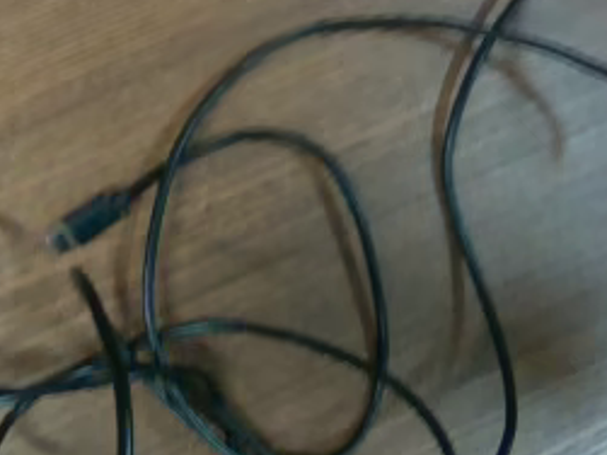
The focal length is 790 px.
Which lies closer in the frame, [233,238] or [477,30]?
[233,238]

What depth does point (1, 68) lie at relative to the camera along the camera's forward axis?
226mm

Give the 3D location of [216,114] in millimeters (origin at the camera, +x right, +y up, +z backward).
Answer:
(-28, 35, -246)

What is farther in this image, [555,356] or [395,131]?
[555,356]

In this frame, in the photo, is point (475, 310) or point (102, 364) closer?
point (102, 364)

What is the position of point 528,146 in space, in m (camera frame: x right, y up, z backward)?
(0.073, 0.026, -0.280)

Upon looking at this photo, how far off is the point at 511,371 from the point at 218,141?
127 millimetres

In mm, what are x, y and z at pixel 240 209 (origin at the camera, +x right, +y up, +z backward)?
(-21, 6, -249)

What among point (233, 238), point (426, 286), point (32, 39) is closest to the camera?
point (32, 39)

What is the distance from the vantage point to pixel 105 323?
0.775 ft

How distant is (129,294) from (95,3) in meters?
0.09

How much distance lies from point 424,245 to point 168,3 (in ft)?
0.37

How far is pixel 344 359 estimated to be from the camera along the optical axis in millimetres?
261

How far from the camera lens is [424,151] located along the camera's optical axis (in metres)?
0.27

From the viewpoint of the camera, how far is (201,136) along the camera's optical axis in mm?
245

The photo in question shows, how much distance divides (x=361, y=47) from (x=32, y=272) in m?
0.13

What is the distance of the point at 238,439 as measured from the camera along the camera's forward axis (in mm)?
251

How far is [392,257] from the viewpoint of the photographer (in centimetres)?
26.6

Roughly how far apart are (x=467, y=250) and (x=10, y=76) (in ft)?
0.51

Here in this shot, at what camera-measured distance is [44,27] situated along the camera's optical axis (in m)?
0.23

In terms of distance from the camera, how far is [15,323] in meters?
0.23

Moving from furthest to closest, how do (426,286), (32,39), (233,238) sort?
1. (426,286)
2. (233,238)
3. (32,39)

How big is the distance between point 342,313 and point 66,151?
4.03 inches
